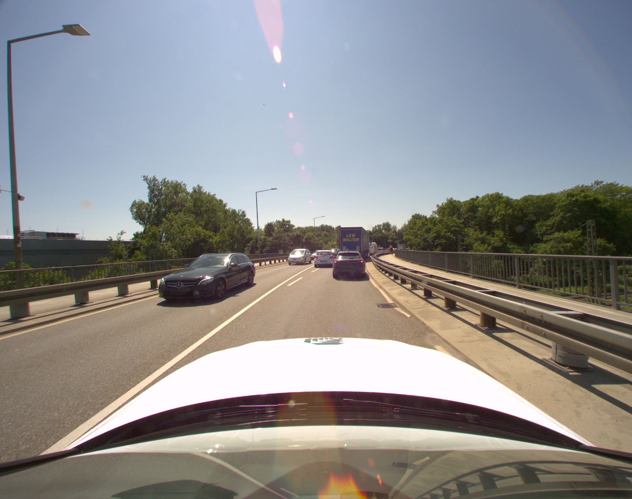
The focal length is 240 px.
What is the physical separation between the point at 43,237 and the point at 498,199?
145524mm

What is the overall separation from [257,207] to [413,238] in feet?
155

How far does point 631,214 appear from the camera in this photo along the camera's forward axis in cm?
6859

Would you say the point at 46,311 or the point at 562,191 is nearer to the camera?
the point at 46,311

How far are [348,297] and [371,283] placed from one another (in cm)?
314

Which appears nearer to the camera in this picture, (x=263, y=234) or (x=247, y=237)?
(x=263, y=234)

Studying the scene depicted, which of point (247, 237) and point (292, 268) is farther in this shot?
point (247, 237)

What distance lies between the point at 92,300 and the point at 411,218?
77904mm

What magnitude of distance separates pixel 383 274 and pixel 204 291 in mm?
8752

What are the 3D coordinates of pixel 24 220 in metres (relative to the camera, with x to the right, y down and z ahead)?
(-9.89, -0.90, 7.89)

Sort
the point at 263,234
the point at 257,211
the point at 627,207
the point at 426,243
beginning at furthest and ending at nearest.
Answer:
the point at 627,207 > the point at 426,243 > the point at 263,234 > the point at 257,211

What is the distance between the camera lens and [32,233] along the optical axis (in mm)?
77633

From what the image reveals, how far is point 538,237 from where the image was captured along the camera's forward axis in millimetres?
64047

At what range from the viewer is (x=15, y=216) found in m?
7.62

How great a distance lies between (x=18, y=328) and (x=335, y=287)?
8.21 m

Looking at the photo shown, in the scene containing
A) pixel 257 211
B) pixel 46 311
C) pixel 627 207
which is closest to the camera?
pixel 46 311

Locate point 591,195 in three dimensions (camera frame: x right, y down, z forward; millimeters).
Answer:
(65566, -12639, 57132)

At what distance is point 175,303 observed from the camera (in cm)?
703

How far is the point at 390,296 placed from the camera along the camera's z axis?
24.3 ft

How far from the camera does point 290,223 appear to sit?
55335mm

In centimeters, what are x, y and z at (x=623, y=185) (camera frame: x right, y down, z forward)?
(8183, -1672, 6385)

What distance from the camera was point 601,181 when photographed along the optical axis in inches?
2555

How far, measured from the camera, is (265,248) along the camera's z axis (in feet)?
174
